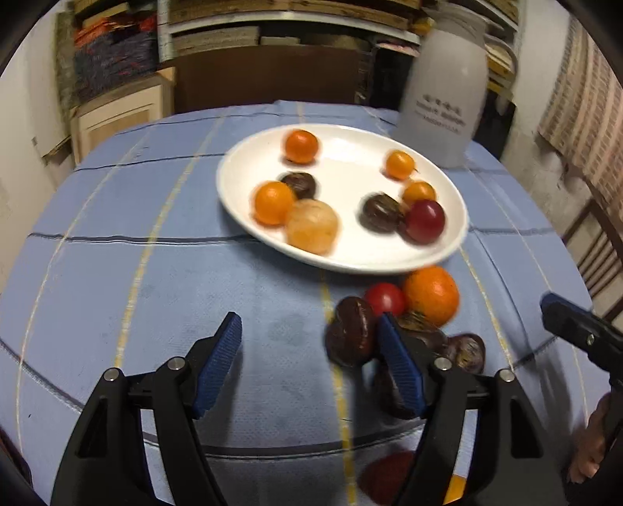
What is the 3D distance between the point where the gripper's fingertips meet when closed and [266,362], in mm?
42

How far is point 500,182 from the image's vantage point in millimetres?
335

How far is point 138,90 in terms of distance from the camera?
66.4 centimetres

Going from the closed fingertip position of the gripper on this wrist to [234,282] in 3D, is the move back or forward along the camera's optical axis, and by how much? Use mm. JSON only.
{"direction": "forward", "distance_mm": 44}

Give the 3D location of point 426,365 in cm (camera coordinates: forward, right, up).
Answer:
(7.4, 4.4, -4.0)

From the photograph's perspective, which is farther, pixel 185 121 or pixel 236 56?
pixel 236 56

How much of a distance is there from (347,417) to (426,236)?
15.4cm

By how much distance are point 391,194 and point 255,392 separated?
0.783ft

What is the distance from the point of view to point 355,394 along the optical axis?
129mm

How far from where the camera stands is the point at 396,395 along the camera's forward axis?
11.2 cm

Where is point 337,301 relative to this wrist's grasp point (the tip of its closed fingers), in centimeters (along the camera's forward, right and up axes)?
(4.1, 2.1, 0.2)

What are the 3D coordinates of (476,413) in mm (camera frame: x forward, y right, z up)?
(115, 125, -117)

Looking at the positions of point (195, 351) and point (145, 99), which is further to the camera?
point (145, 99)

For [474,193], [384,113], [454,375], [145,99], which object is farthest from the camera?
[145,99]

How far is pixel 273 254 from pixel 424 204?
134 millimetres

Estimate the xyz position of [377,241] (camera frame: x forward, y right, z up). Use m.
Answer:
(0.203, 0.060, 0.013)

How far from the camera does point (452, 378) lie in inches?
2.48

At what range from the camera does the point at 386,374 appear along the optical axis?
121mm

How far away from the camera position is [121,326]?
0.454ft

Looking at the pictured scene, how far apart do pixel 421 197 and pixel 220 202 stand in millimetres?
201

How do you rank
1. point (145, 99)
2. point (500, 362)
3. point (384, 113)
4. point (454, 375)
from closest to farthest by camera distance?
point (454, 375) → point (500, 362) → point (384, 113) → point (145, 99)

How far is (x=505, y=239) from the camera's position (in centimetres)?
24.0

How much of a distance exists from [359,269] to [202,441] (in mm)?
147

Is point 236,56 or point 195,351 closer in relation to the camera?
point 195,351

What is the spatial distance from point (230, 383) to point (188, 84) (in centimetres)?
113.5

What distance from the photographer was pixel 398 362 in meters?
0.086

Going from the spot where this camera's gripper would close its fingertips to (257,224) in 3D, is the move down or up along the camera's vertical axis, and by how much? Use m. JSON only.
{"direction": "up", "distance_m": 0.061}
